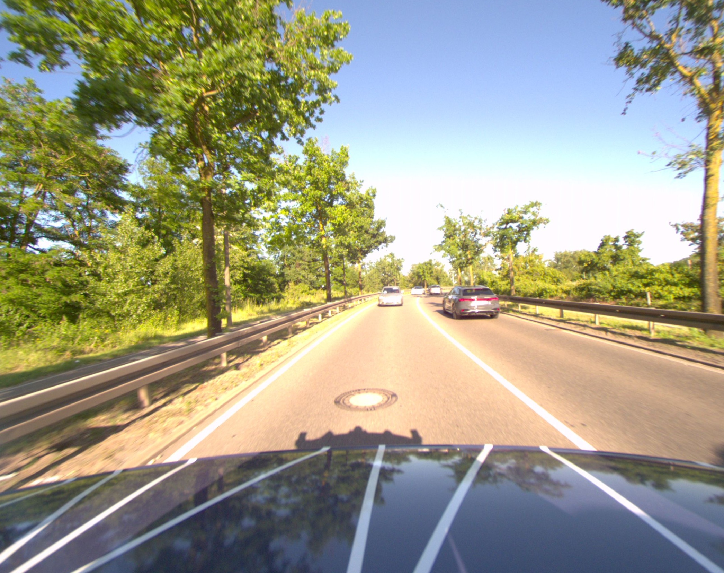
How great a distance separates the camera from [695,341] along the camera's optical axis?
20.4 ft

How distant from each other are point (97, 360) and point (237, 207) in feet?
17.8

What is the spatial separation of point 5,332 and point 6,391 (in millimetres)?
6313

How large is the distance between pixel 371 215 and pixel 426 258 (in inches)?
1976

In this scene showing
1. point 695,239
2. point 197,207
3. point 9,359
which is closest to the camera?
point 197,207

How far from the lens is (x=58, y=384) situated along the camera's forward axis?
654cm

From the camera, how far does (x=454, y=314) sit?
13.3 m

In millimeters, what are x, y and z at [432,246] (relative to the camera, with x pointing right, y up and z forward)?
(9630, 5409, 41840)

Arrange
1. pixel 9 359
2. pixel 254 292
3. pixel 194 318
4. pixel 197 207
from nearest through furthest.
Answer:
pixel 197 207, pixel 9 359, pixel 194 318, pixel 254 292

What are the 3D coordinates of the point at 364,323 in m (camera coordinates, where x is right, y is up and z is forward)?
(0.17, -1.61, 13.69)

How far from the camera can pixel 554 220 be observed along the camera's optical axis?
54.7 ft

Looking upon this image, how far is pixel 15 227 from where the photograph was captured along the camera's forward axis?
20036mm

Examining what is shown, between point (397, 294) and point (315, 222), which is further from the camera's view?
point (397, 294)

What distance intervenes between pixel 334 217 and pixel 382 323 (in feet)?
27.9

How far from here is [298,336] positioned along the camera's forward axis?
418 inches

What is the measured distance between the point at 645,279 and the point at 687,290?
1.78 m

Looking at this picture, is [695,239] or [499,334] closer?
[499,334]

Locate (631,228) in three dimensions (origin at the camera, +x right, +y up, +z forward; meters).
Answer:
(19.76, 4.21, 21.79)

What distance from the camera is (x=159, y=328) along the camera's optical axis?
12.6 meters

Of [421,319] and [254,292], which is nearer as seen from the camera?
[421,319]

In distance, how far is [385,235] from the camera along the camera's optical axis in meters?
33.3

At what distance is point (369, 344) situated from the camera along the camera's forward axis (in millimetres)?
8903

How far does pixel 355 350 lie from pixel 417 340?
200cm
